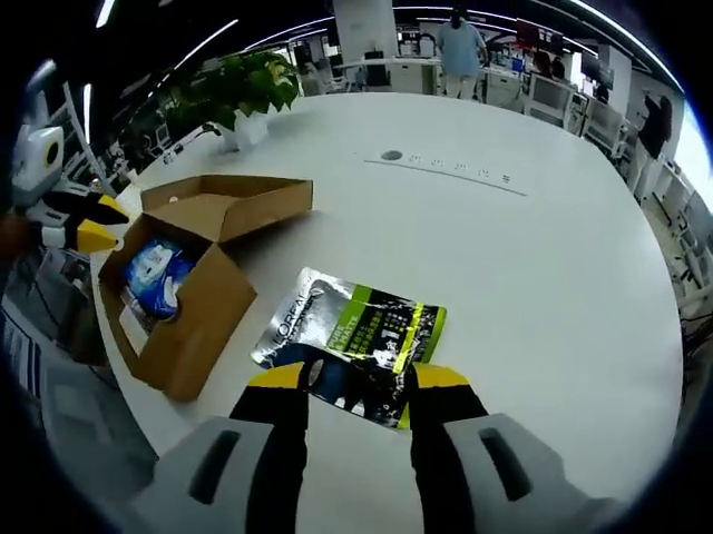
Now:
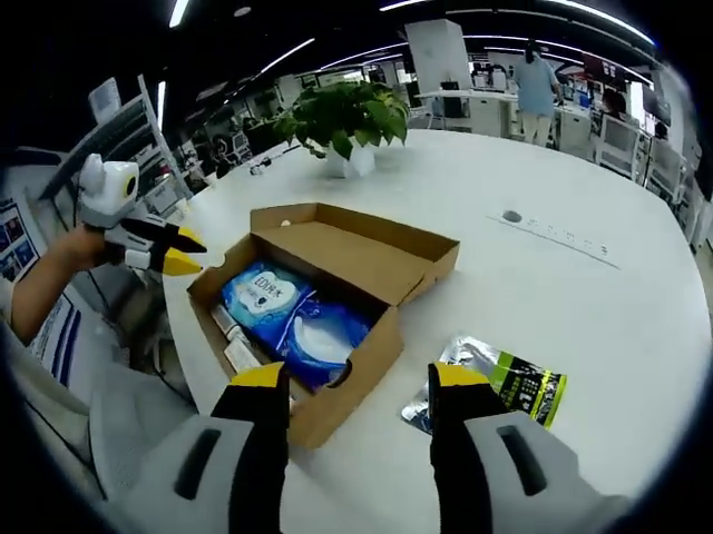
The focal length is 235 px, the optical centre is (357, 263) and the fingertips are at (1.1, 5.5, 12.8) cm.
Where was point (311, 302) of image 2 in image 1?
[178, 261]
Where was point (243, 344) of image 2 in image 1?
[129, 307]
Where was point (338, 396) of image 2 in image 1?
[180, 334]
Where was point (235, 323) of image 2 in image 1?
[134, 297]
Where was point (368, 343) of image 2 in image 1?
[193, 279]
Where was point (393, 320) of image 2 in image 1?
[223, 258]
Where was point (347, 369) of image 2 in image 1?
[178, 306]
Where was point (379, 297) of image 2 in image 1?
[207, 238]
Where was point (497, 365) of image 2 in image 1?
[351, 300]
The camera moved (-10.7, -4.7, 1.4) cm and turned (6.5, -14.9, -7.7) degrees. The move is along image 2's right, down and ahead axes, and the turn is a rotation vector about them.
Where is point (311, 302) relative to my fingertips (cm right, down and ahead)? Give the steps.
In image 1: (178, 261)
Lens distortion: too large to triangulate
Estimated depth ≈ 27.8 cm
Right of the camera ≈ -5.6 cm
Down from the camera ≈ 4.8 cm
From the fingertips = (right, down, depth) - fingertips = (-5.6, 4.8, 27.8) - (1.1, 5.5, 12.8) = (-6.7, -0.7, 15.0) cm
Would the fingertips close on that exact spot? no
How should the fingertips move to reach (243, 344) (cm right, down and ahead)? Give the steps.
In image 1: (129, 307)
Lens distortion: too large to triangulate
Estimated depth ≈ 23.3 cm
Right of the camera ≈ -13.0 cm
Down from the camera ≈ 9.3 cm
From the fingertips = (right, down, depth) - fingertips = (-13.0, 9.3, 23.3) - (1.1, 5.5, 12.8) = (-14.1, 3.8, 10.5) cm
Would the fingertips close on that exact spot? no
